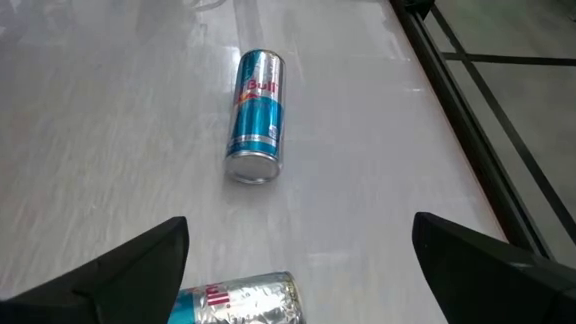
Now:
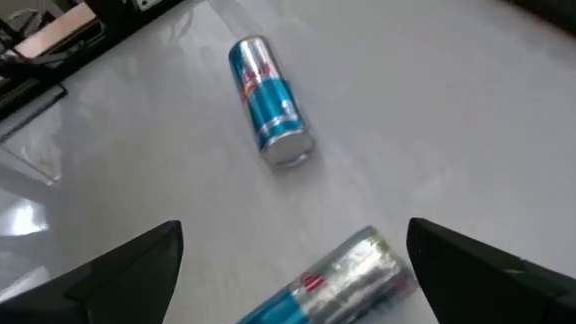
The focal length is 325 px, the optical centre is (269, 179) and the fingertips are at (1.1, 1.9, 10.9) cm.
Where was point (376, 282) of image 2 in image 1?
[272, 323]
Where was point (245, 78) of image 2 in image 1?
[248, 84]
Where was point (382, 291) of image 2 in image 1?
out of view
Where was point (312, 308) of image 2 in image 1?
[204, 321]
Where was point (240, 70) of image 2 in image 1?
[247, 74]
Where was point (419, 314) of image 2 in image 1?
out of view
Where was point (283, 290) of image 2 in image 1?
[184, 291]
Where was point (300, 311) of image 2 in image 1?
[192, 318]
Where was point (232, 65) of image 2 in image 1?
[242, 66]
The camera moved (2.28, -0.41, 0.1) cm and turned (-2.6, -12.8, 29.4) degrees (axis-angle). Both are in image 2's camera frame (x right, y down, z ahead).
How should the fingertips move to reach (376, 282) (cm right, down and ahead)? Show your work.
Same point in image 1: (272, 323)
Lens distortion: small
With the camera's turn undone = (272, 323) rotated by (2.6, 12.8, -29.4) degrees = (412, 274)
Parallax in x = 412 - 376 = 36 px
Pixels from centre = 412 - 269 = 143 px
Depth = (focal length * move right - pixels from centre * move ahead) / parallax = (325 * 2.28 - 143 * 0.1) / 36 = (741 - 14.3) / 36 = 726.7 / 36 = 20.2 cm
Right of the camera = (x - centre x) * depth / focal length = (376 - 269) * 20.2 / 325 = 6.7 cm
Down from the camera = (y - centre y) * depth / focal length = (282 - 179) * 20.2 / 325 = 6.4 cm
From the fingertips = (right, down, depth) - fingertips = (6.7, 6.4, 20.2) - (1.1, 1.9, 10.9) = (5.6, 4.5, 9.3) cm
Between the fingers? no
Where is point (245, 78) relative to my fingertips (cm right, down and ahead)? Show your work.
Same point in image 1: (248, 84)
Lens distortion: small
With the camera's turn undone = (248, 84) rotated by (2.6, 12.8, -29.4) degrees = (270, 74)
Parallax in x = 270 - 245 = 25 px
Pixels from centre = 270 - 269 = 1 px
Depth = (focal length * move right - pixels from centre * move ahead) / parallax = (325 * 2.28 - 1 * 0.1) / 25 = (741 - 0.1) / 25 = 740.9 / 25 = 29.6 cm
Right of the camera = (x - centre x) * depth / focal length = (245 - 269) * 29.6 / 325 = -2.2 cm
Down from the camera = (y - centre y) * depth / focal length = (78 - 179) * 29.6 / 325 = -9.2 cm
From the fingertips = (right, down, depth) - fingertips = (-2.2, -9.2, 29.6) - (1.1, 1.9, 10.9) = (-3.3, -11.1, 18.7) cm
Between the fingers? no
